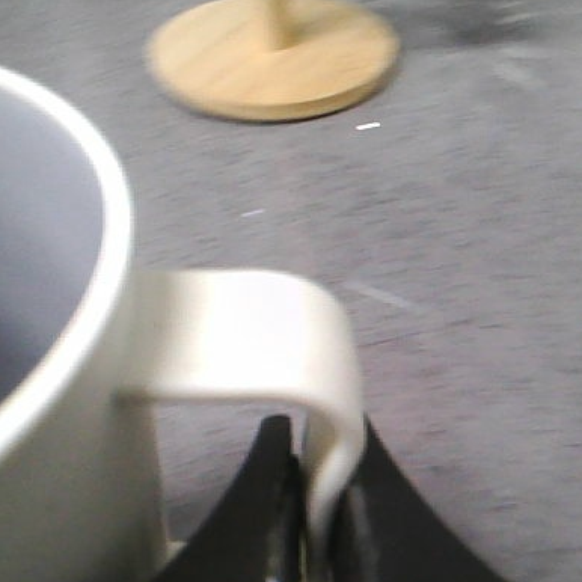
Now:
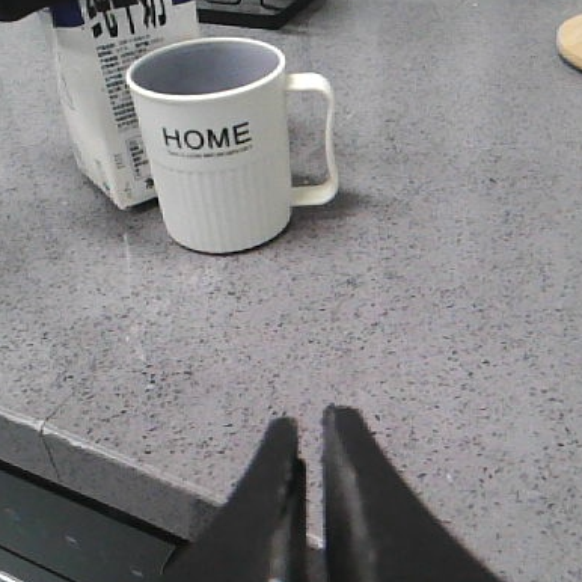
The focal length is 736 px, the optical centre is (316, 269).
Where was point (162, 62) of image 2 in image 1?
out of view
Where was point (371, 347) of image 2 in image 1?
out of view
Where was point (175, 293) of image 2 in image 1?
out of view
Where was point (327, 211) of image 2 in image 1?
out of view
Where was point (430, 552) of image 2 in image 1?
on the gripper
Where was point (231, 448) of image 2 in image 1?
out of view
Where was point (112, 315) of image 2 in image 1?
out of view
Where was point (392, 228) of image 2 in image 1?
out of view
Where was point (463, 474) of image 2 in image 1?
out of view
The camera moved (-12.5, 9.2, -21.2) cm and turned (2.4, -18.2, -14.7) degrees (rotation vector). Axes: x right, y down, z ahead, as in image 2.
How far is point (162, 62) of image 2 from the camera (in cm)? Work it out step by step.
Match in image 1: out of view, so can't triangulate
Depth ≈ 39.4 cm
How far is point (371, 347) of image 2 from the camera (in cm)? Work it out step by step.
Match in image 1: out of view, so can't triangulate
Depth ≈ 34.0 cm
